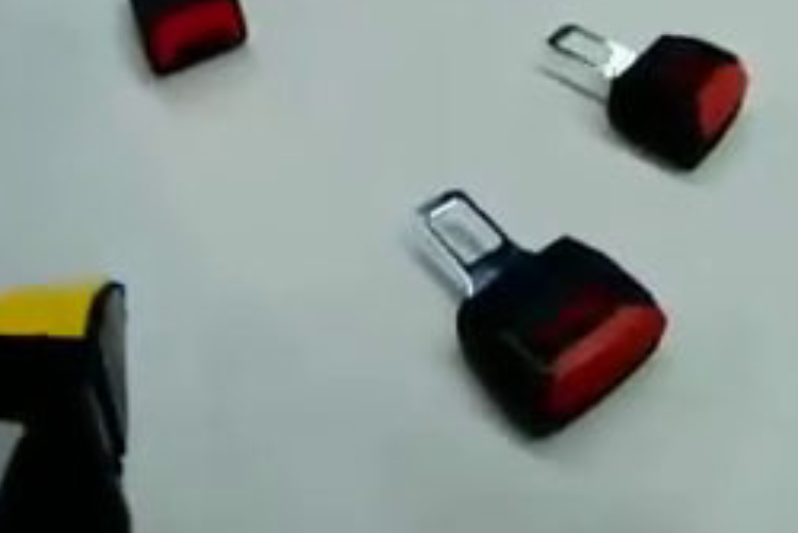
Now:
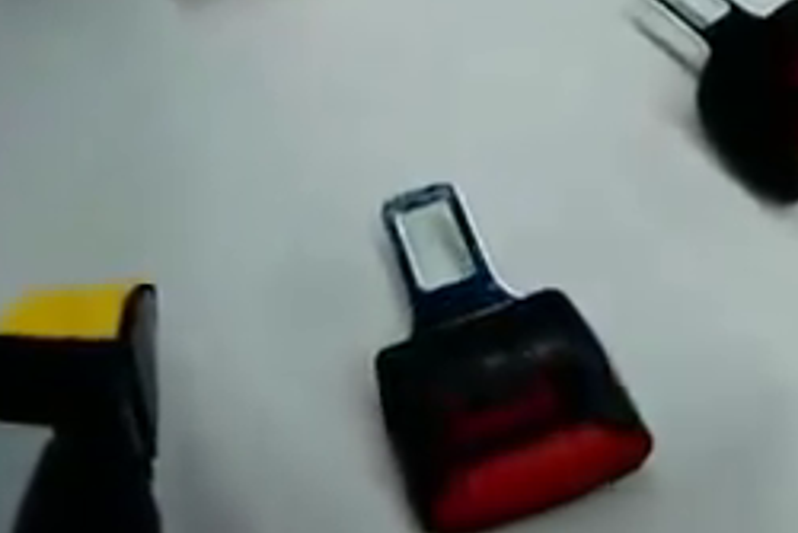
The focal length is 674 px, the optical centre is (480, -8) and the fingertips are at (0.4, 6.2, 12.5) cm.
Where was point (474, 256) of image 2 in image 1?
[496, 231]
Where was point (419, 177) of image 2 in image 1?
[434, 189]
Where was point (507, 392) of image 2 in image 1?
[567, 301]
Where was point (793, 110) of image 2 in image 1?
[683, 107]
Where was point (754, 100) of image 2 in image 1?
[651, 105]
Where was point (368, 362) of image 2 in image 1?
[448, 319]
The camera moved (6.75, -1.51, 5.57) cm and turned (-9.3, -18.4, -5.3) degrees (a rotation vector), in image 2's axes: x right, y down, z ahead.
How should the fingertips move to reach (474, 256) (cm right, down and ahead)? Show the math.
Match in image 1: (496, 231)
Lens distortion: small
Corrected for the turn = (496, 231) rotated by (9.3, 18.4, 5.3) degrees = (698, 133)
Shift in x = 698 - 474 = 224 px
Pixels from centre = 698 - 480 = 218 px
Depth = (focal length * move right - pixels from centre * move ahead) / shift = (674 * 6.75 - 218 * 5.57) / 224 = (4549.5 - 1214.26) / 224 = 3335.24 / 224 = 14.9 cm
Right of the camera ≈ -0.1 cm
Down from the camera ≈ 6.2 cm
From the fingertips = (right, down, depth) - fingertips = (-0.1, 6.2, 14.9) - (0.4, 6.2, 12.5) = (-0.5, 0.0, 2.4) cm
Between the fingers? no
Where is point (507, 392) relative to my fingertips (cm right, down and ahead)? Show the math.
Match in image 1: (567, 301)
Lens distortion: significant, but it mostly cancels in the depth
Corrected for the turn = (567, 301) rotated by (9.3, 18.4, 5.3) degrees = (766, 214)
Shift in x = 766 - 507 = 259 px
Pixels from centre = 766 - 480 = 286 px
Depth = (focal length * move right - pixels from centre * move ahead) / shift = (674 * 6.75 - 286 * 5.57) / 259 = (4549.5 - 1593.02) / 259 = 2956.48 / 259 = 11.4 cm
Right of the camera ≈ 0.5 cm
Down from the camera ≈ 7.8 cm
From the fingertips = (right, down, depth) - fingertips = (0.5, 7.8, 11.4) - (0.4, 6.2, 12.5) = (0.1, 1.6, -1.1) cm
Between the fingers? maybe
